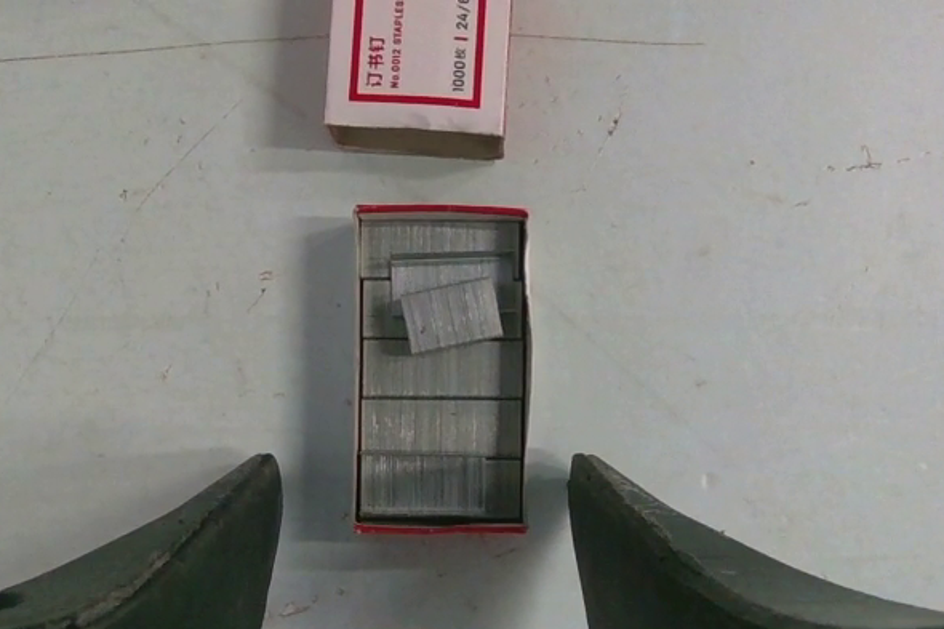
> how much distance between gripper fingers and the box @ column 415, row 52
Tell me briefly.
From the end effector fingertips to the box @ column 415, row 52 it is 86 millimeters.
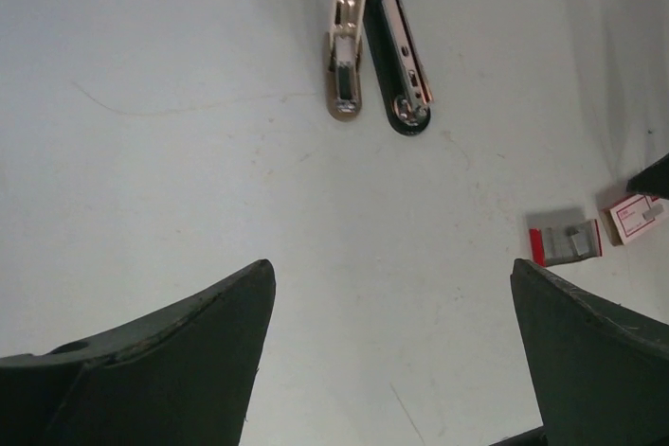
> how much distance between gripper fingers and the small box @ column 638, row 213
Tell me briefly.
From the end effector fingertips to the small box @ column 638, row 213 it is 350 millimeters.
